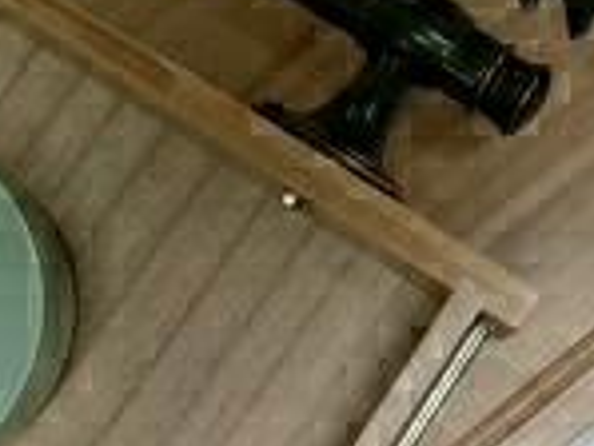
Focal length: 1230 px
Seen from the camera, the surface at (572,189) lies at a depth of 16.8 inches.
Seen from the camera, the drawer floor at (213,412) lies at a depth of 16.5 inches.
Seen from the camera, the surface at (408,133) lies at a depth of 17.2 inches.
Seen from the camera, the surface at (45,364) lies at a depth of 15.1 inches.
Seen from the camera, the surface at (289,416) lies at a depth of 16.4 inches.
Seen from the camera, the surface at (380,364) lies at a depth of 16.3 inches.
